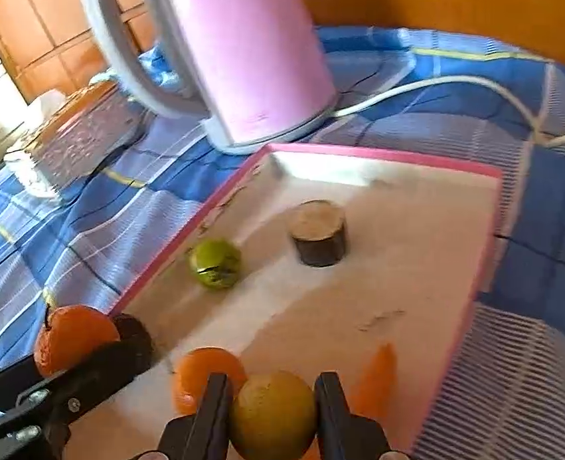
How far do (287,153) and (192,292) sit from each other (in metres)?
0.132

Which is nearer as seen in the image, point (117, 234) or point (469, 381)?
point (469, 381)

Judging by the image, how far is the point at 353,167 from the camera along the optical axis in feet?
0.954

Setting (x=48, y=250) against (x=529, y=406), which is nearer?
(x=529, y=406)

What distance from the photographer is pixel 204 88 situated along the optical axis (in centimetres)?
34.0

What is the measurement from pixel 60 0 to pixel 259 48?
0.756 m

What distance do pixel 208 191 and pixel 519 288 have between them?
262 millimetres

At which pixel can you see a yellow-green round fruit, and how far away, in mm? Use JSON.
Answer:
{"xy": [273, 418], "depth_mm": 95}

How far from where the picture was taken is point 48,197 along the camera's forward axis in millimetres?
476

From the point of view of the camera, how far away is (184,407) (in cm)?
17.0

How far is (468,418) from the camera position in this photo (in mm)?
155

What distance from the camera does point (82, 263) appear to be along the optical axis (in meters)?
0.334

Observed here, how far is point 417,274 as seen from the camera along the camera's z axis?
22.0cm

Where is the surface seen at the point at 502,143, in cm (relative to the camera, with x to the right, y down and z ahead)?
(15.7, -6.6, 25.9)

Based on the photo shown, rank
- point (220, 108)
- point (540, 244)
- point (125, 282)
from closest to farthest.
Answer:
point (540, 244), point (125, 282), point (220, 108)

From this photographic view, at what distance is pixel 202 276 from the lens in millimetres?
243

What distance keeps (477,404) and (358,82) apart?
0.366 metres

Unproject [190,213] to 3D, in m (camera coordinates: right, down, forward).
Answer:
(-0.077, -0.014, 0.339)
